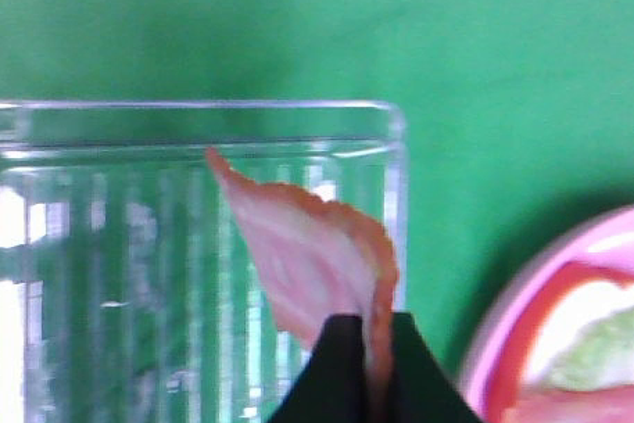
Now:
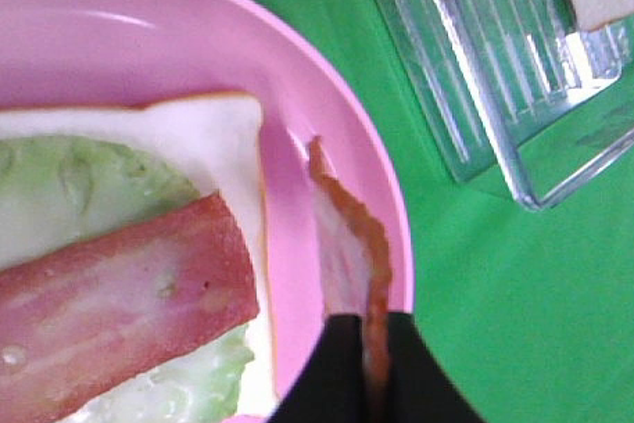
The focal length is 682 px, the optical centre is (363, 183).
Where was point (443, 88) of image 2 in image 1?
out of view
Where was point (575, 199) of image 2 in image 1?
out of view
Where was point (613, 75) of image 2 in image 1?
out of view
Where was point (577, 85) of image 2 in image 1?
out of view
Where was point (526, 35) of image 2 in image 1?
out of view
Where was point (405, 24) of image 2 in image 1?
out of view
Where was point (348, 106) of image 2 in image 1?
out of view
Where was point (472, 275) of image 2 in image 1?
out of view
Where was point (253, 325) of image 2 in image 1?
out of view
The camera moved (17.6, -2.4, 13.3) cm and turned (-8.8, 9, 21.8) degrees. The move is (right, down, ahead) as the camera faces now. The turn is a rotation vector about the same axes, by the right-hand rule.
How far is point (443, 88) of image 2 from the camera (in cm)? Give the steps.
In image 1: out of view, so can't triangulate
Depth by eye ≈ 28.2 cm
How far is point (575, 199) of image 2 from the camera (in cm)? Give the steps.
In image 1: out of view, so can't triangulate
Depth by eye ≈ 33.1 cm
